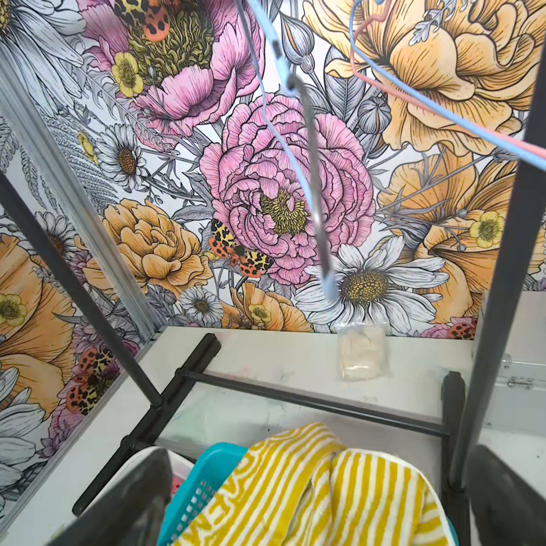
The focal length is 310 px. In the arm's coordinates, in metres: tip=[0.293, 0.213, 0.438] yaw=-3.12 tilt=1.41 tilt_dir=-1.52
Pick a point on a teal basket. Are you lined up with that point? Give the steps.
Teal basket: pixel (217, 463)
Where the gripper would land if lowered straight down: below the picture
Offset right in the picture ≈ -0.207 m
Offset up in the picture ≈ 0.174 m
Picture right, in the arm's axes = (cos(yaw), sin(yaw)) = (cos(-3.12), sin(-3.12)) = (-1.000, -0.022)
Picture up, in the arm's axes = (-sin(yaw), cos(yaw)) = (0.022, -1.000)
Move = offset right × picture right + offset up × picture up = -0.207 × (-1.000, -0.022) + 0.174 × (0.022, -1.000) = (0.211, -0.169) m
Goal = tip + move = (0.293, 0.213) + (0.211, -0.169) = (0.504, 0.044) m
Distance to move = √(0.211² + (-0.169)²) = 0.270 m
Lined up (within 0.02 m)? 0.270 ≥ 0.02, so no
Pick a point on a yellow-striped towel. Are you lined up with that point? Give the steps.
Yellow-striped towel: pixel (308, 492)
Where the gripper would land if lowered straight down: below the picture
Offset right in the picture ≈ -0.063 m
Offset up in the picture ≈ 0.116 m
Picture right, in the arm's axes = (cos(yaw), sin(yaw)) = (cos(-3.12), sin(-3.12)) = (-1.000, -0.022)
Picture up, in the arm's axes = (-sin(yaw), cos(yaw)) = (0.022, -1.000)
Move = offset right × picture right + offset up × picture up = -0.063 × (-1.000, -0.022) + 0.116 × (0.022, -1.000) = (0.066, -0.115) m
Goal = tip + move = (0.293, 0.213) + (0.066, -0.115) = (0.359, 0.098) m
Distance to move = √(0.066² + (-0.115)²) = 0.133 m
Lined up (within 0.02 m)? 0.133 ≥ 0.02, so no
